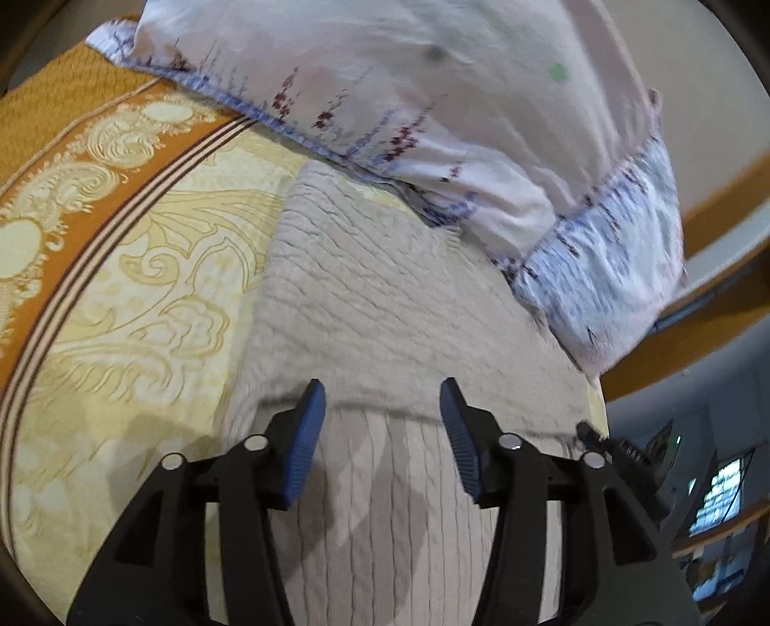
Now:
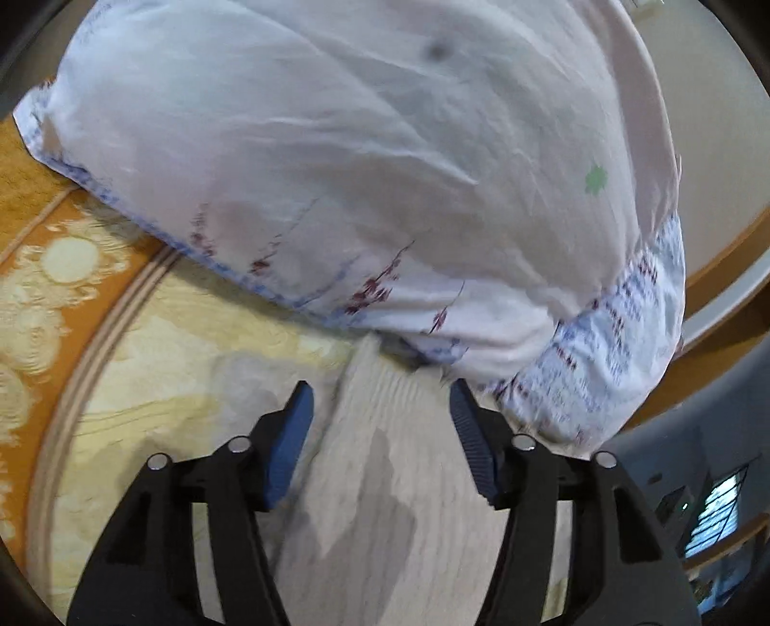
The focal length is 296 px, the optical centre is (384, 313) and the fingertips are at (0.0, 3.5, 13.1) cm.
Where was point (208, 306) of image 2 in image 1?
[278, 149]
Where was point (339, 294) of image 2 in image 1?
[381, 138]
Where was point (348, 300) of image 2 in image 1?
[388, 145]
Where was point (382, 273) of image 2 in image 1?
[413, 124]
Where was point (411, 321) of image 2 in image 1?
[433, 170]
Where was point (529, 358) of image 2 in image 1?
[534, 230]
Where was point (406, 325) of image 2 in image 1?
[430, 172]
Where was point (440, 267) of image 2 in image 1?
[454, 129]
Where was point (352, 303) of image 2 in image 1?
[390, 148]
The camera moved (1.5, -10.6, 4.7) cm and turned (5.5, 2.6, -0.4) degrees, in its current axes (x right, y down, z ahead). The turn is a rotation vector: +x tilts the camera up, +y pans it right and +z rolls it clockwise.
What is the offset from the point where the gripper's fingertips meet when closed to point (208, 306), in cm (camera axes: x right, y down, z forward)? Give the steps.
Same point in image 1: (278, 149)
Lens distortion: too large to triangulate
Depth ≈ 15.7 cm
Right of the camera ≈ -10.7 cm
Down from the camera ≈ -0.5 cm
Offset = (right, down, depth) - fingertips = (-10.7, -0.5, 15.7) - (0.0, 3.5, 13.1) = (-10.7, -4.0, 2.6) cm
Between the fingers? no
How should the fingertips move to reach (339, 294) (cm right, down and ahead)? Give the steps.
Same point in image 1: (381, 138)
Lens distortion: too large to triangulate
Depth ≈ 17.1 cm
Right of the camera = (x - centre x) · depth / focal length = (339 - 384) · 17.1 / 296 = -2.6 cm
Down from the camera = (y - centre y) · depth / focal length = (294 - 313) · 17.1 / 296 = -1.1 cm
Offset = (right, down, depth) - fingertips = (-2.6, -1.1, 17.1) - (0.0, 3.5, 13.1) = (-2.6, -4.6, 4.0) cm
Between the fingers? no
